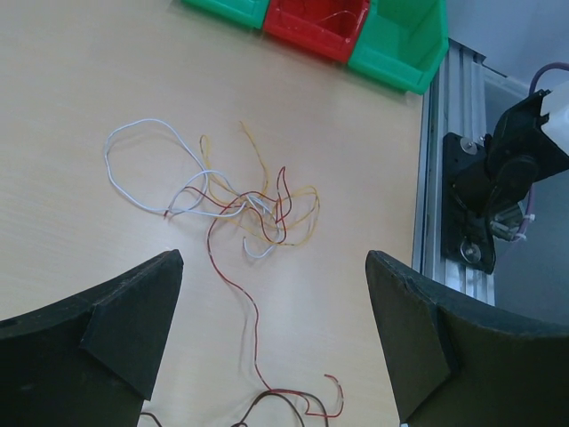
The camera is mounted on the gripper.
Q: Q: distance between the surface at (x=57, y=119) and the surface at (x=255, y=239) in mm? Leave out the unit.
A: 227
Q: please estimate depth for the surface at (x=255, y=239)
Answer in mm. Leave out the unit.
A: 356
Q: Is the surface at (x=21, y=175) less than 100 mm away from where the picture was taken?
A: no
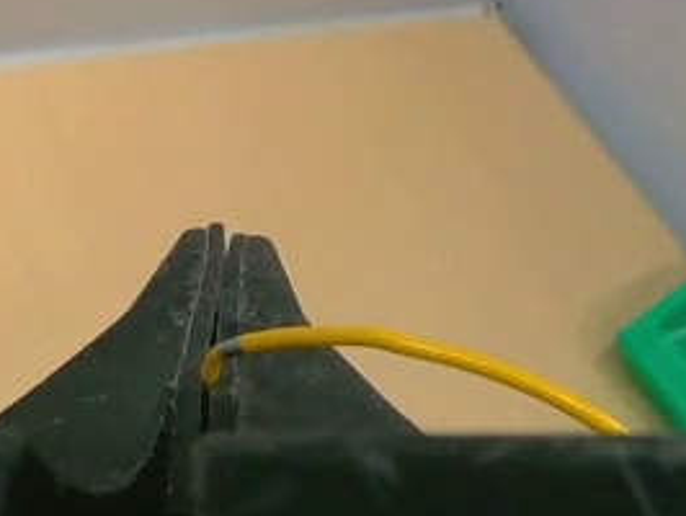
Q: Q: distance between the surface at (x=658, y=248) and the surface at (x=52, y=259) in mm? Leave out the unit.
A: 483
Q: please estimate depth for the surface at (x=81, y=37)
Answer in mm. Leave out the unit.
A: 681
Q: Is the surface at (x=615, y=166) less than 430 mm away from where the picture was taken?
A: no
